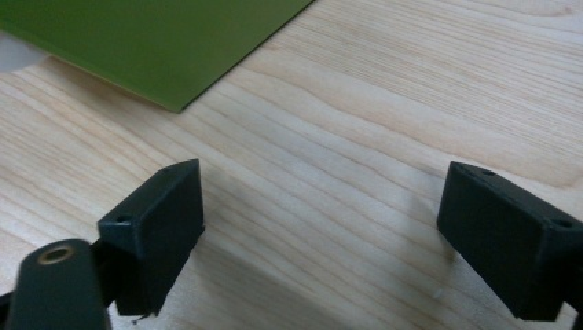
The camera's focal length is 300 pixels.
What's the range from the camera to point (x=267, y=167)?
4.3 inches
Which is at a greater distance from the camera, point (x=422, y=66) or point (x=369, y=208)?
Point (x=422, y=66)
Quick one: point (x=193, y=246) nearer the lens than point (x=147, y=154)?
Yes
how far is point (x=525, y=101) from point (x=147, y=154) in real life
6.1 inches
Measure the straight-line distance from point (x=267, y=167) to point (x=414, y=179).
2.1 inches
